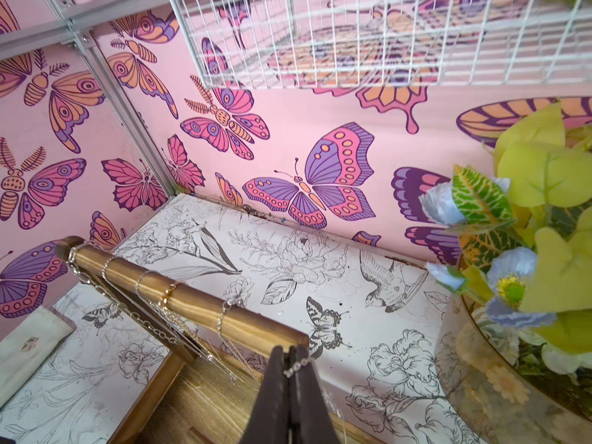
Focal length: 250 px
For this image, determine the depth of the surface at (366,195). Give it in centimeters. Return JSON.
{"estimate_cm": 42.7}

Tell me how far into the scene the surface at (193,140) sits, measured from the camera. Give it in centimeters. Return JSON.
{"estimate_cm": 57.5}

What's the distance to the round top bar at (187,297) from the camera position (centimeters)? Return JSON.
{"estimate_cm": 15.6}

does the surface at (368,23) exceed 40 cm in distance from the camera
Return JSON.
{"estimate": false}

Now find how far the surface at (366,195) is from the round top bar at (187,297). Give it in centimeters. Return JSON.
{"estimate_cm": 33.9}

Quick one: depth of the surface at (72,150) (centimeters)? Return JSON.
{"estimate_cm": 54.4}

The surface at (284,15): less than 17 cm from camera? Return JSON.
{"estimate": false}

From where this photo was taken, how far away is the surface at (448,335) (centimeters)? Return JSON.
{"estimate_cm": 27.6}

